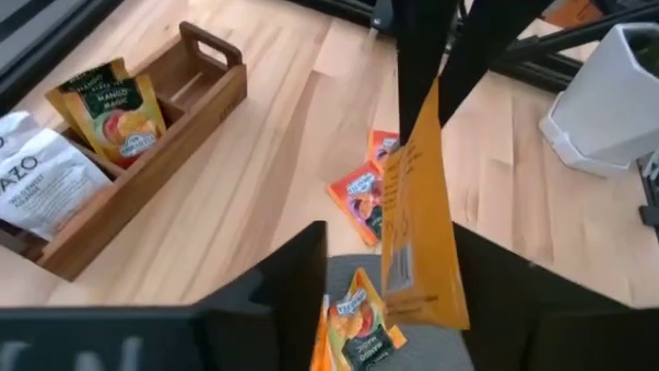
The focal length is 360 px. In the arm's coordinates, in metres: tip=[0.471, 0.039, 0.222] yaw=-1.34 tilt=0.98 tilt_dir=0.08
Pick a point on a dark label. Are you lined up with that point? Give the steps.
Dark label: at (117, 97)
Going straight down, the gripper lands at: (308, 355)
Offset right in the picture ≈ -0.185 m
Offset up in the picture ≈ 0.182 m
Picture right, in the arm's axes = (cos(yaw), sin(yaw)) = (cos(-1.34), sin(-1.34)) = (0.229, -0.973)
Picture up, in the arm's axes = (-sin(yaw), cos(yaw)) = (0.973, 0.229)
Move = offset right × picture right + offset up × picture up = -0.185 × (0.229, -0.973) + 0.182 × (0.973, 0.229) = (0.135, 0.222) m
Goal = tip + move = (0.471, 0.039) + (0.135, 0.222) = (0.606, 0.261) m
Distance to move = √(0.135² + 0.222²) = 0.260 m
Lined up (within 0.02 m)? 0.260 ≥ 0.02, so no
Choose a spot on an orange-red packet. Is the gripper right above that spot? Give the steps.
Orange-red packet: at (383, 139)
Going straight down, the gripper lands at: (308, 355)
Offset right in the picture ≈ 0.069 m
Offset up in the picture ≈ 0.228 m
Picture right, in the arm's axes = (cos(yaw), sin(yaw)) = (cos(-1.34), sin(-1.34)) = (0.229, -0.973)
Picture up, in the arm's axes = (-sin(yaw), cos(yaw)) = (0.973, 0.229)
Move = offset right × picture right + offset up × picture up = 0.069 × (0.229, -0.973) + 0.228 × (0.973, 0.229) = (0.238, -0.015) m
Goal = tip + move = (0.471, 0.039) + (0.238, -0.015) = (0.709, 0.024) m
Distance to move = √(0.238² + (-0.015)²) = 0.238 m
Lined up (within 0.02 m)? 0.238 ≥ 0.02, so no
